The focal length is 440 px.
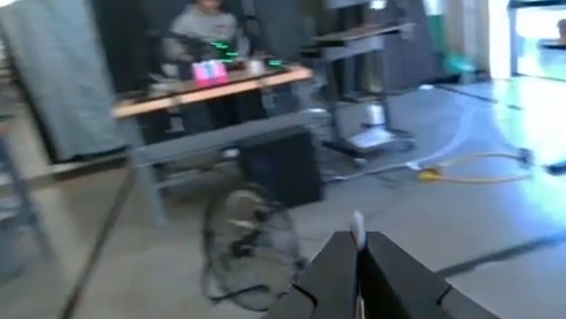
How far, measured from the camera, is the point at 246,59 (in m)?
2.942

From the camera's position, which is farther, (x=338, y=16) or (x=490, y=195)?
(x=338, y=16)

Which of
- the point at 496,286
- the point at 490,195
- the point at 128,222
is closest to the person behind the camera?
the point at 496,286

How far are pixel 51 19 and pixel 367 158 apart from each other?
11.169 feet

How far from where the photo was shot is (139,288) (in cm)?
230.2

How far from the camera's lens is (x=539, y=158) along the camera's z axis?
279.8 centimetres

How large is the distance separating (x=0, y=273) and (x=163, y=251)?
107.0 cm

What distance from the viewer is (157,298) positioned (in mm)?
2182

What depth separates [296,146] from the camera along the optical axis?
273.5 cm

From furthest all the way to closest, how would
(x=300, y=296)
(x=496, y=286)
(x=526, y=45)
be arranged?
(x=526, y=45) > (x=496, y=286) > (x=300, y=296)

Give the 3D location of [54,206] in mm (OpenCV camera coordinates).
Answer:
(-1897, 396, 3746)

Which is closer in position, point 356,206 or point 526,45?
point 356,206

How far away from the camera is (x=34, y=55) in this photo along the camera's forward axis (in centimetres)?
449.7

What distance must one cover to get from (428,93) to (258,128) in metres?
2.864

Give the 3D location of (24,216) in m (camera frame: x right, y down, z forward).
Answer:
(-1.791, 0.397, 3.137)

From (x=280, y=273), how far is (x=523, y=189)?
1.651m

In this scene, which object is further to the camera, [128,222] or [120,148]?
[120,148]

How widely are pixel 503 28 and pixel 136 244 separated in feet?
14.501

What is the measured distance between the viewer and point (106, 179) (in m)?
4.177

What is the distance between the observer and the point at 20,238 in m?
3.248

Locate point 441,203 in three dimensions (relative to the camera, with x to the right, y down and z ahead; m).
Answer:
(0.936, 0.261, 2.491)

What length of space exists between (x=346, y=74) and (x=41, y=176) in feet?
10.744

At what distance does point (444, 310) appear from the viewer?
64 millimetres
